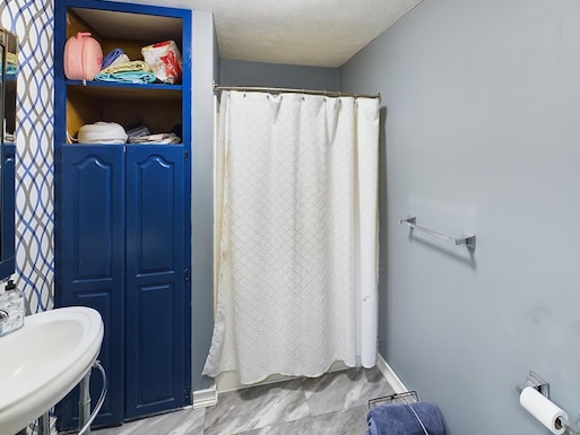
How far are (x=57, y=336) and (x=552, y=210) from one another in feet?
6.42

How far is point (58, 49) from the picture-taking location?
1808 millimetres

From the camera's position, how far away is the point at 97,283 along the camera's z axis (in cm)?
186

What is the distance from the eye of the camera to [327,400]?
2.06 metres

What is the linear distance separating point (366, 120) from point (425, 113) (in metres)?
0.43

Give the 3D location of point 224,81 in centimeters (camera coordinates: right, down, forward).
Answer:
(-54, -114, 274)

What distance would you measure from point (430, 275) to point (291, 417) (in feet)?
3.84

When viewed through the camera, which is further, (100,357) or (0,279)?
(100,357)

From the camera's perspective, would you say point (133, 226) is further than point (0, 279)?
Yes

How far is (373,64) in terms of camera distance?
88.3 inches

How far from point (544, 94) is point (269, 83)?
2154 millimetres

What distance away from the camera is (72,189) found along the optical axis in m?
1.80

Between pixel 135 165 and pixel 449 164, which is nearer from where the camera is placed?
pixel 449 164

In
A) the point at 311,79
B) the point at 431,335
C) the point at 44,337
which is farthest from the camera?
the point at 311,79

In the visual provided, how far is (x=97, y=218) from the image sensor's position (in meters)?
1.84

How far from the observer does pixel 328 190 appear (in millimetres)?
2109

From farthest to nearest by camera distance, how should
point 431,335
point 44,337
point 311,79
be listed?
point 311,79 → point 431,335 → point 44,337

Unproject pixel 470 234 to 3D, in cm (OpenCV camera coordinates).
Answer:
(82, 8, 144)

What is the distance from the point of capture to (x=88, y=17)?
196cm

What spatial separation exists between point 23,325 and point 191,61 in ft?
5.08

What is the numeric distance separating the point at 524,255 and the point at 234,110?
5.27 feet

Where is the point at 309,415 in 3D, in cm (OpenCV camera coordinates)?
(12, 118, 194)

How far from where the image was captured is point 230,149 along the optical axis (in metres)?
1.94
